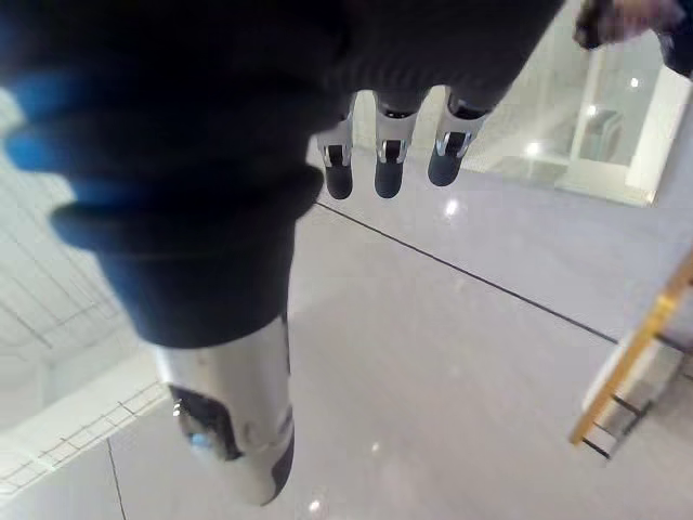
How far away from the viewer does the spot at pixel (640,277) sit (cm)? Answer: ~39.3 centimetres
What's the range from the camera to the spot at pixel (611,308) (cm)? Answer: ~43.7 centimetres
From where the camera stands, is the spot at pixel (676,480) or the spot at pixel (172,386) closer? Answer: the spot at pixel (172,386)
